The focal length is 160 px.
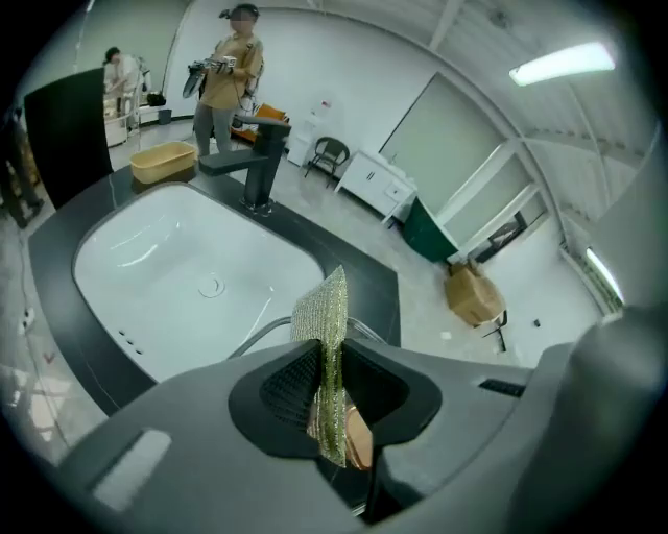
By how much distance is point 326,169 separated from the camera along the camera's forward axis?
273.1 cm

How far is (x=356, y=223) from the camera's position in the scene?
216.7 cm

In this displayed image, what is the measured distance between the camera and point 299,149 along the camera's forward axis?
232.0cm

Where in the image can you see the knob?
(359, 439)

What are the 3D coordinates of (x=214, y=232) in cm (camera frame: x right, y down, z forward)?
(-21.9, -6.0, 25.0)

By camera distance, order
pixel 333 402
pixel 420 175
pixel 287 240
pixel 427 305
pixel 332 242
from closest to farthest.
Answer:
pixel 333 402 < pixel 287 240 < pixel 332 242 < pixel 427 305 < pixel 420 175

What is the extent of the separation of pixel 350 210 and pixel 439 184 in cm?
187.2

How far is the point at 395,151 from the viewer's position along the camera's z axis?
7.601 ft

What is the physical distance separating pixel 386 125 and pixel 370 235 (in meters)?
1.930

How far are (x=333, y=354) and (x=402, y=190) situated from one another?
8.667ft

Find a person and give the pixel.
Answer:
(228, 74)

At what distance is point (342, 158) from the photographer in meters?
2.416

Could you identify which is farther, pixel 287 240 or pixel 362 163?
pixel 362 163

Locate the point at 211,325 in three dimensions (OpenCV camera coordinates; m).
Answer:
(-0.158, 0.081, 0.168)

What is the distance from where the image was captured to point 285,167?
2272mm

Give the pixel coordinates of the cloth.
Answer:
(328, 335)

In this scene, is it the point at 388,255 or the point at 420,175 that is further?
the point at 420,175

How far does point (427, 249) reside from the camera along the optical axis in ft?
8.184

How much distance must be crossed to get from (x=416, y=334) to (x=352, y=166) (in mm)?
2394

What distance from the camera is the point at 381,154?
7.892ft
